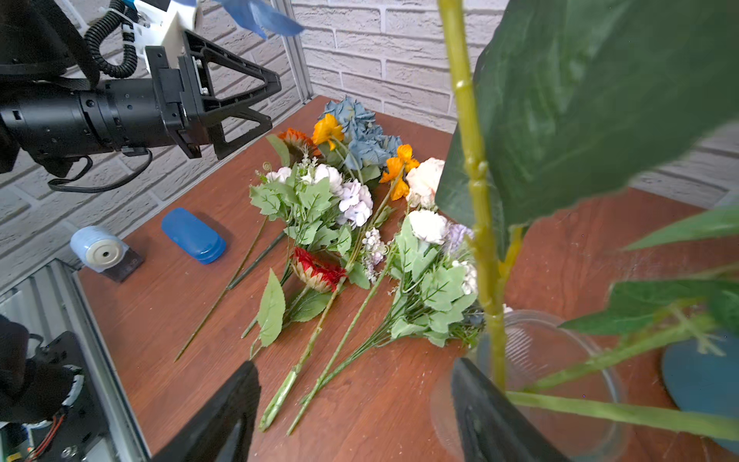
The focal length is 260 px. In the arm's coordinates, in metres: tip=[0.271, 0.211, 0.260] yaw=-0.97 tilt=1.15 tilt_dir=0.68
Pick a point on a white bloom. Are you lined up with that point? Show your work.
White bloom: at (427, 222)
Spot straight below the gripper: (392, 424)
Gap right in the image: about 0.067 m
Gap up in the image: about 0.183 m
Image right, in the arm's axes = (cos(yaw), sin(yaw)) = (cos(-0.97), sin(-0.97)) = (0.565, -0.825)
Image up, in the arm's axes = (-sin(yaw), cos(yaw)) = (0.825, 0.565)
Move = gap right * image right + gap up * image up = 0.067 * (0.565, -0.825) + 0.183 * (0.825, 0.565) = (0.189, 0.048) m
Target = tip + move = (0.271, 0.211) + (0.189, 0.048) = (0.460, 0.259) m
Length of the move = sqrt(0.189^2 + 0.048^2) = 0.195 m
Lined up (within 0.02 m)? 0.195 >= 0.02, so no
